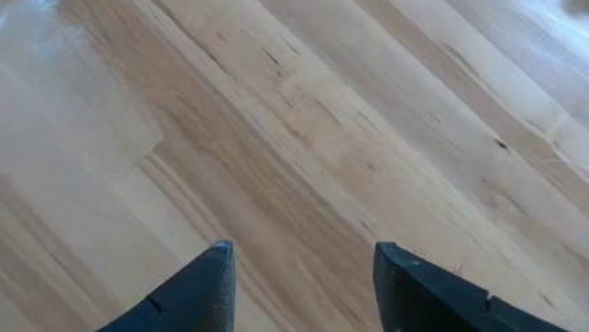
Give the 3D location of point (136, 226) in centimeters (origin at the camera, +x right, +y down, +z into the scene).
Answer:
(-8.1, 3.1, 21.7)

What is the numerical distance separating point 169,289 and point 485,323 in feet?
0.171

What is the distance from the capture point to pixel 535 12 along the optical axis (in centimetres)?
29.0

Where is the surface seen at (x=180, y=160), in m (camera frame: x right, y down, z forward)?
(-0.060, -0.003, 0.230)

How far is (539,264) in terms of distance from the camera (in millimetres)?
248

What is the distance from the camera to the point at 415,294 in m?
0.083

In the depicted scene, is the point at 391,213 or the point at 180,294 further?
the point at 391,213

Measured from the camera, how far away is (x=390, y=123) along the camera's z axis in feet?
0.834

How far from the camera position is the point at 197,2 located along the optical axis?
254 mm

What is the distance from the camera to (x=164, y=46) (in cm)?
24.4

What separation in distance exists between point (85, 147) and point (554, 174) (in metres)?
0.263

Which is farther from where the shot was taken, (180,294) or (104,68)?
(104,68)

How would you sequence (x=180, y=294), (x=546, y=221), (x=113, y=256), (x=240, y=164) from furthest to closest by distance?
1. (x=546, y=221)
2. (x=240, y=164)
3. (x=113, y=256)
4. (x=180, y=294)

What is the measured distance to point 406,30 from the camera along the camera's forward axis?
0.891 ft

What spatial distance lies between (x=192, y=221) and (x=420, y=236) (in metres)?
0.122

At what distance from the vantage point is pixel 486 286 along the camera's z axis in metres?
0.240

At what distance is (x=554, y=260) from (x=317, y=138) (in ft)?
0.486

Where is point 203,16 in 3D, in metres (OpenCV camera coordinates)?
(-0.052, -0.085, 0.252)

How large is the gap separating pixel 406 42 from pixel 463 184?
90mm

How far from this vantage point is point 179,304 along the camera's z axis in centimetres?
7.1

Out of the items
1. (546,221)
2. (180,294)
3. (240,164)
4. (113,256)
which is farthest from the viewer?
(546,221)

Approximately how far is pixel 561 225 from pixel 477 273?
0.060 m
